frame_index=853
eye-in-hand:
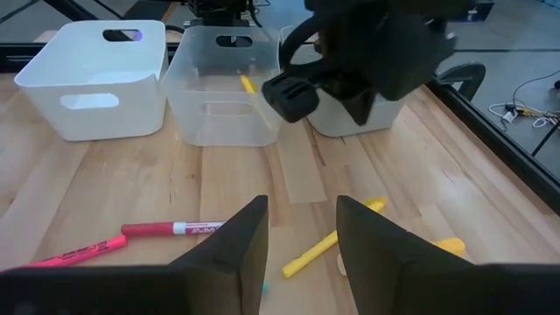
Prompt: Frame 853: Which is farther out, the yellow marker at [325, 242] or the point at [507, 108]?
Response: The point at [507, 108].

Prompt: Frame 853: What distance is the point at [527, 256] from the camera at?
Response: About 0.271 m.

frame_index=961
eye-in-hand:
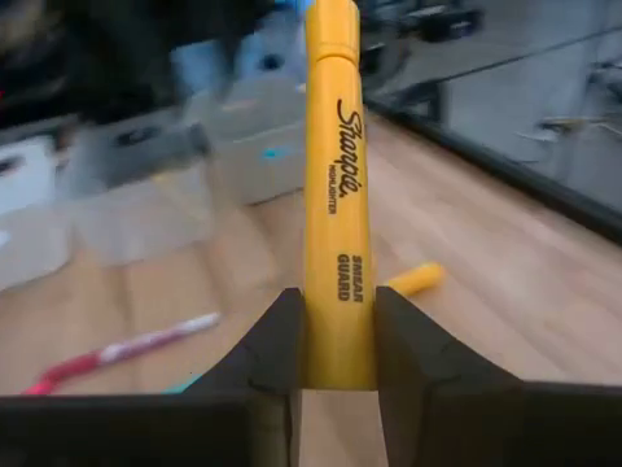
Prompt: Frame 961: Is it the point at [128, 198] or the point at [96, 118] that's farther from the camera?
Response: The point at [96, 118].

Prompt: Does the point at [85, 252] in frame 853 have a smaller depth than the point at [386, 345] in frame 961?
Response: No.

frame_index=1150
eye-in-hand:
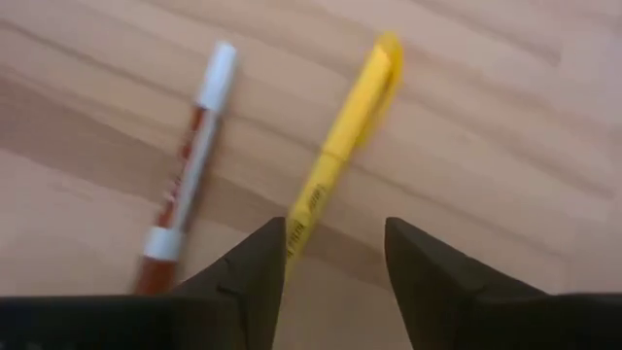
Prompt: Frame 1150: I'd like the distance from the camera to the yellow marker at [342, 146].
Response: About 0.126 m.

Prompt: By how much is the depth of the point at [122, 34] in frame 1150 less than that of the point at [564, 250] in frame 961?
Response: 0.213 m.

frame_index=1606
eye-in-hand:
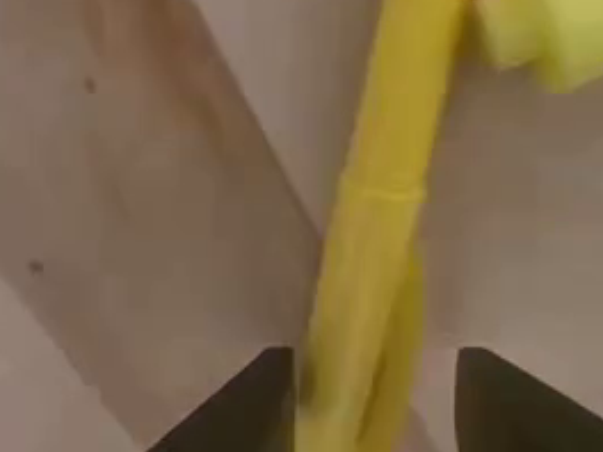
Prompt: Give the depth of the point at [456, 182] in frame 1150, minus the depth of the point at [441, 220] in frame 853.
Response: -0.164 m.

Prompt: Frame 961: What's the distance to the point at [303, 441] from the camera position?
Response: About 0.251 m.

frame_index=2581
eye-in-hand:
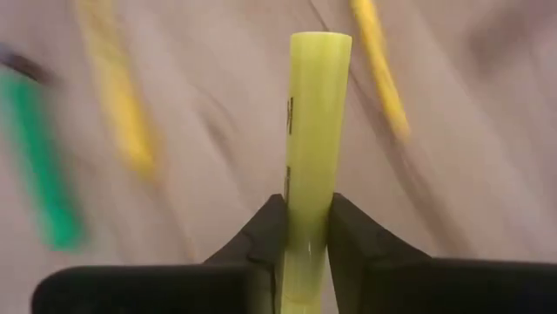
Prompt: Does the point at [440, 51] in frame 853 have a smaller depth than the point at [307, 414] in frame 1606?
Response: No.

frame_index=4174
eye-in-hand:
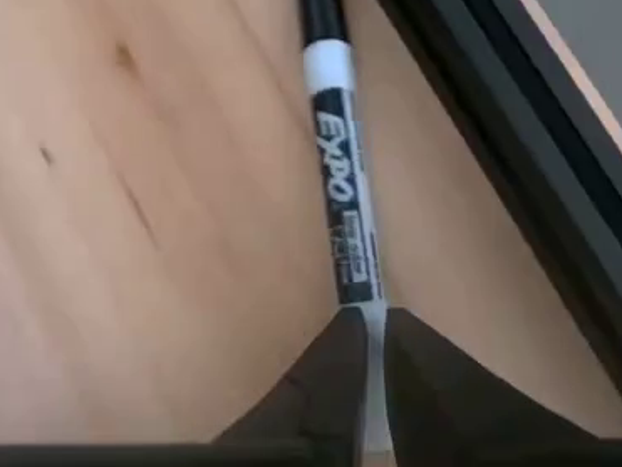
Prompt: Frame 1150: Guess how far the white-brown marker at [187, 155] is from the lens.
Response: About 0.129 m.

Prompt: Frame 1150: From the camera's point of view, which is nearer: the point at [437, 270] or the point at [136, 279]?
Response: The point at [437, 270].

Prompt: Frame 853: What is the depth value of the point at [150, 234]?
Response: About 0.261 m.

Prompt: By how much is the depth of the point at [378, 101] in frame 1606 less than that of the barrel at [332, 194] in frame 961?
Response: 0.021 m.

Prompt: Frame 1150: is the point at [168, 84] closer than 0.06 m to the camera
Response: No.

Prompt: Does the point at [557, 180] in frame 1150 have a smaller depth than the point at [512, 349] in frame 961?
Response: Yes.

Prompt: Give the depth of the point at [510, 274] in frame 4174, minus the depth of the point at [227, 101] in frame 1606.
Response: 0.029 m.

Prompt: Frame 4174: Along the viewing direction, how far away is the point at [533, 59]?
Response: About 0.123 m.

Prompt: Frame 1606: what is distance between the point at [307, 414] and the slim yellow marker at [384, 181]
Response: About 0.040 m.

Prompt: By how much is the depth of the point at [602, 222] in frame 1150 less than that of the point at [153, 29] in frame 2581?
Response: 0.056 m.

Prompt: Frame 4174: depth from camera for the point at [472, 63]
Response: About 0.125 m.

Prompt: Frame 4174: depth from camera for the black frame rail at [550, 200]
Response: About 0.120 m.

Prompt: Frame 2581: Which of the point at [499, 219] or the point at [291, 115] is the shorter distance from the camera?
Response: The point at [291, 115].

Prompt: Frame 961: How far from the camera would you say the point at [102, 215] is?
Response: About 0.372 m.

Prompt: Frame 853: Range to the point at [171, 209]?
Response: About 0.287 m.

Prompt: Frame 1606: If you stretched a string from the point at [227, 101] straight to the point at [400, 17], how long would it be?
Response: About 0.026 m.

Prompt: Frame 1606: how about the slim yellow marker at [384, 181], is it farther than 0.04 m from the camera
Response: Yes.

